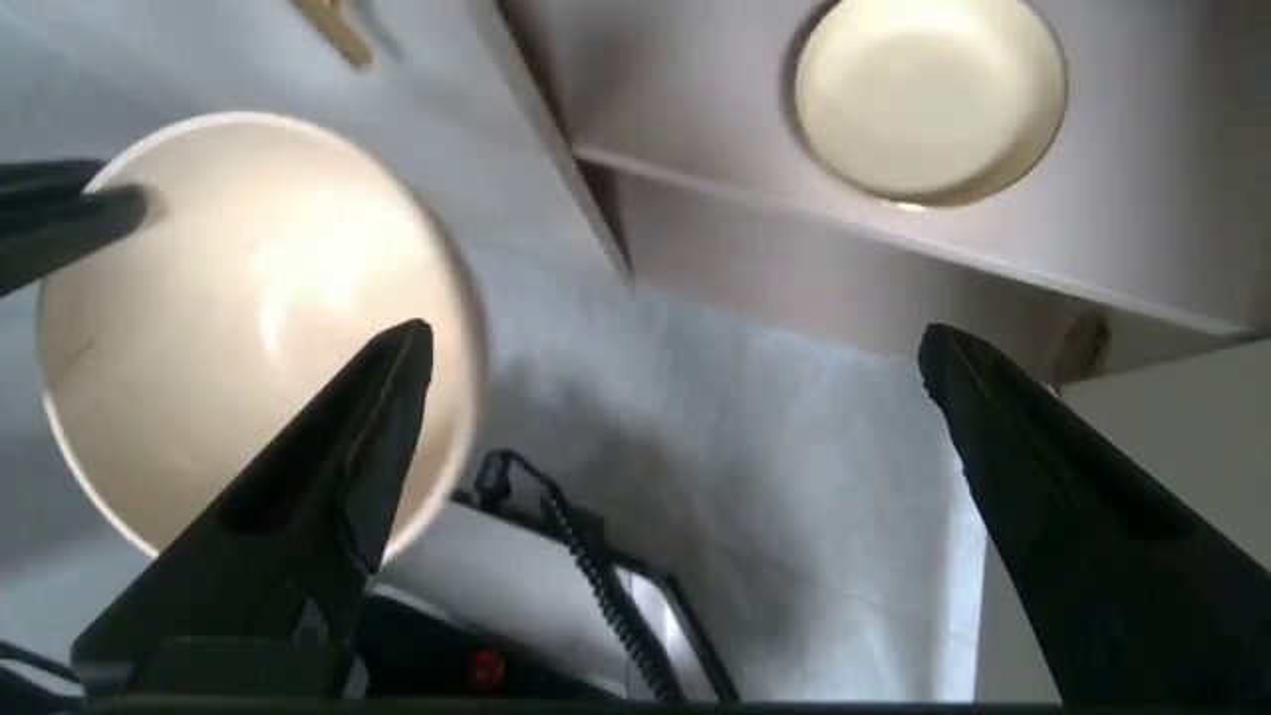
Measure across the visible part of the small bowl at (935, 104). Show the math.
True size ≈ 14.9 cm
Endpoints: (793, 104), (1065, 104)
Size in pixels = 1065 − 793 = 272 px
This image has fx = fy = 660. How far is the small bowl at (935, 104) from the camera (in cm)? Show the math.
Distance = focal length × true size / size in pixels = 660 × 14.9 / 272 = 36.2 cm
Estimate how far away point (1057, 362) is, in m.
0.502
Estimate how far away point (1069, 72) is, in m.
0.368
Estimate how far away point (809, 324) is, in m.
0.629
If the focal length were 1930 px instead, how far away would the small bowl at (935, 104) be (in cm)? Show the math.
Distance = focal length × true size / size in pixels = 1930 × 14.9 / 272 = 105.7 cm
